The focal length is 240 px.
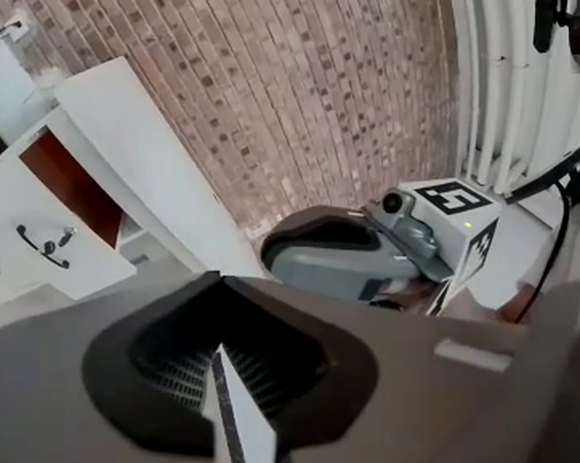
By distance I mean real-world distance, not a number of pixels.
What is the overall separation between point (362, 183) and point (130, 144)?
58.43 inches

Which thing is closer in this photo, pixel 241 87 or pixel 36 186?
pixel 36 186

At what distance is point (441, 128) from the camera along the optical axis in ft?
5.50

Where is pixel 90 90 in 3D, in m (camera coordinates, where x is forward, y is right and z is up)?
(0.290, -0.360, 0.243)

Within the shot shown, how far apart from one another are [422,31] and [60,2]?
1822 mm

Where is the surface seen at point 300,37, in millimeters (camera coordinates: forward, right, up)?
(843, 93, 814)

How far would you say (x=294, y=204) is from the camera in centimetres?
148.4

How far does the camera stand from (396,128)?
1.46 metres

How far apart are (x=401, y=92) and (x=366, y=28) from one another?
1.547 ft

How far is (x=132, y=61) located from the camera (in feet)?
2.03

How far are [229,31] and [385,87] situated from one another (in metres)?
0.93

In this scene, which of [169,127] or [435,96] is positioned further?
[435,96]

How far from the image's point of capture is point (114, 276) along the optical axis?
41.3 centimetres

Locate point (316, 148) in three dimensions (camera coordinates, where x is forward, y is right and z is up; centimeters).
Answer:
(127.6, 15.5, 43.8)

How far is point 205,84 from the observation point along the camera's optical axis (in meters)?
0.81

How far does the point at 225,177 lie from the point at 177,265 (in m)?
0.50

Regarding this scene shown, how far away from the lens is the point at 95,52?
0.53 metres

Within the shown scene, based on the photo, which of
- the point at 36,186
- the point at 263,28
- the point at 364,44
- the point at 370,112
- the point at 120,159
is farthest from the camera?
the point at 370,112

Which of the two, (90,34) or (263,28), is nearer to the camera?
(90,34)

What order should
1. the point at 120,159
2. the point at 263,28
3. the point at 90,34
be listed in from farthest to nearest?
the point at 263,28 → the point at 90,34 → the point at 120,159

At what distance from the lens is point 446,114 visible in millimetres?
1610

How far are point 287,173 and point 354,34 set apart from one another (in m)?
0.80

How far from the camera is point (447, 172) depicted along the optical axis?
6.839 feet
